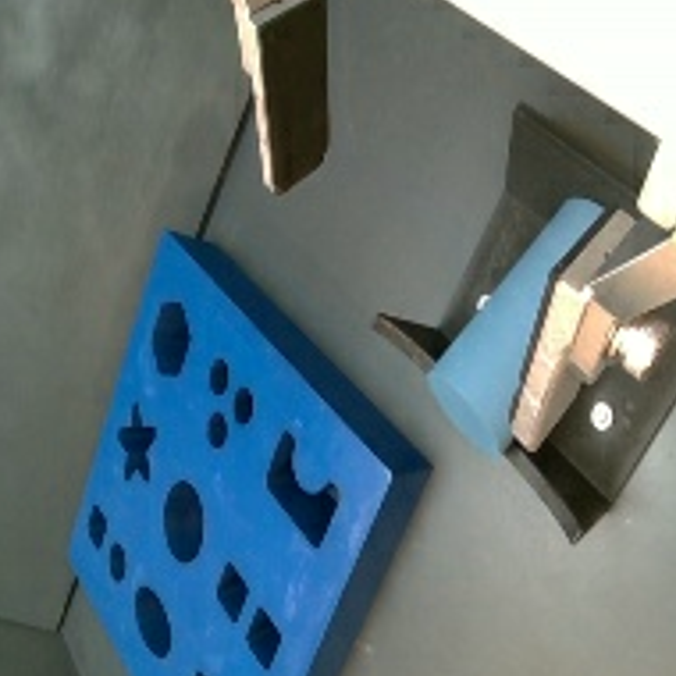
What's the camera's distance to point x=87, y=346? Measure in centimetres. 47.3 centimetres
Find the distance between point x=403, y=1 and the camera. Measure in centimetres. 36.3 centimetres
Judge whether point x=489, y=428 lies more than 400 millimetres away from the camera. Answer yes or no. no
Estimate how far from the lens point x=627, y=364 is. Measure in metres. 0.266 metres
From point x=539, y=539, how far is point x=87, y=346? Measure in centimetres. 37.3 centimetres
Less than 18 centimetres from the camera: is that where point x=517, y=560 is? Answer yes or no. no
